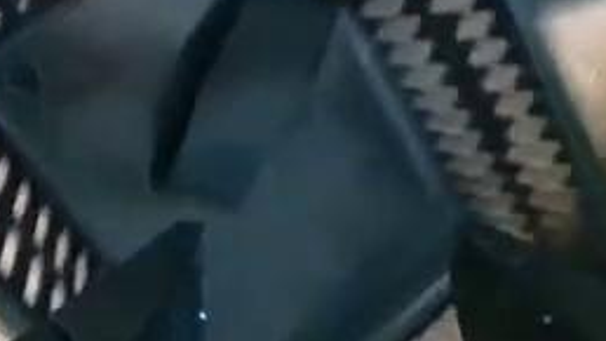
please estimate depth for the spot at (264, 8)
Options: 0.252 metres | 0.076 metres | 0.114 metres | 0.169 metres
0.169 metres
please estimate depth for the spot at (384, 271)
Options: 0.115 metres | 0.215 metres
0.215 metres
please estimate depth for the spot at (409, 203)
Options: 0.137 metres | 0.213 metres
0.213 metres
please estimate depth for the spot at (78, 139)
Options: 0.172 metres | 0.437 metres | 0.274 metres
0.172 metres
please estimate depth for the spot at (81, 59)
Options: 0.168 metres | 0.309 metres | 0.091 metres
0.168 metres
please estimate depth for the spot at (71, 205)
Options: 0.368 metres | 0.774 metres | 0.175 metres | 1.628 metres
0.175 metres
